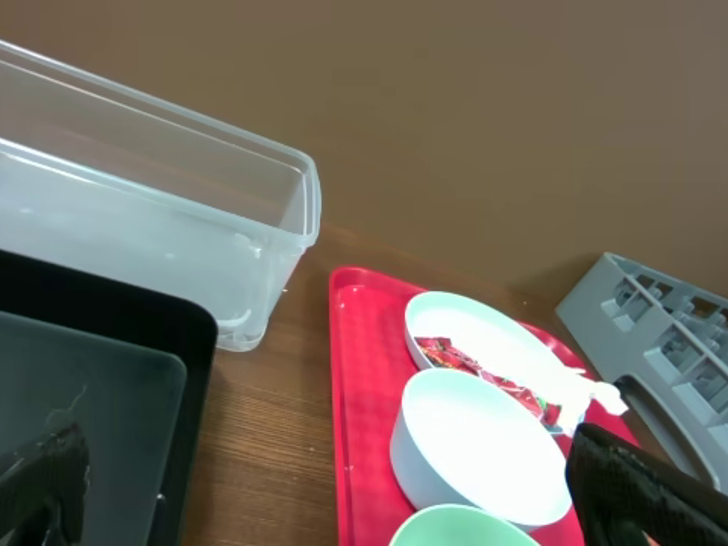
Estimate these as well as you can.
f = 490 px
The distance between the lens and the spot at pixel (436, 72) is 54.0 cm.
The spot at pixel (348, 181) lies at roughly 59.6 cm from the camera.
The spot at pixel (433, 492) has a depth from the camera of 28.2 cm.
